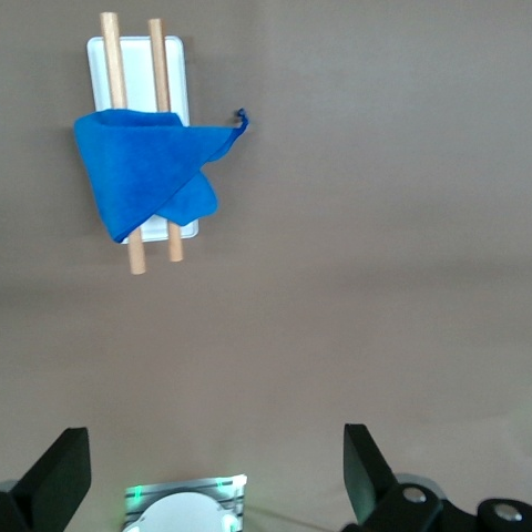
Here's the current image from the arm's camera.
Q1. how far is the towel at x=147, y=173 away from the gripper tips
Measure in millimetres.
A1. 303 mm

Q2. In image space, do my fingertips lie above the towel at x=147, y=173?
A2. no

